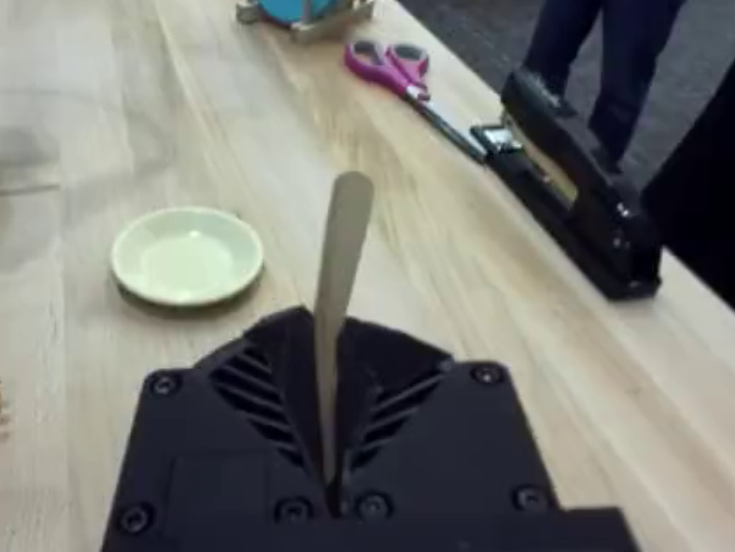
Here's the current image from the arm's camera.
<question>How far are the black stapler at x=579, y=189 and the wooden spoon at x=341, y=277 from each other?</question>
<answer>~0.266 metres.</answer>
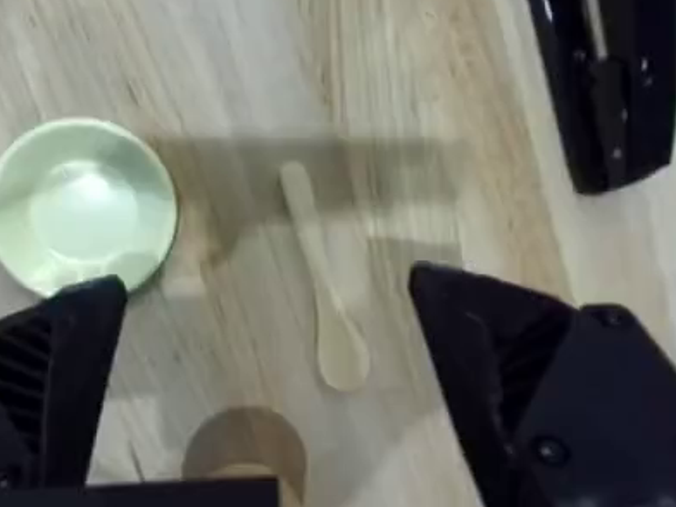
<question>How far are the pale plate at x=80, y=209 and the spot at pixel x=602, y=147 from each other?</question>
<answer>~0.240 metres.</answer>
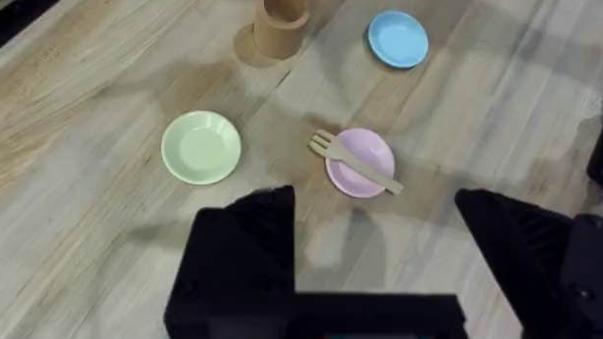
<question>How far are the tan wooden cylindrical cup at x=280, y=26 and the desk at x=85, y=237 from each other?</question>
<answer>~0.280 metres.</answer>
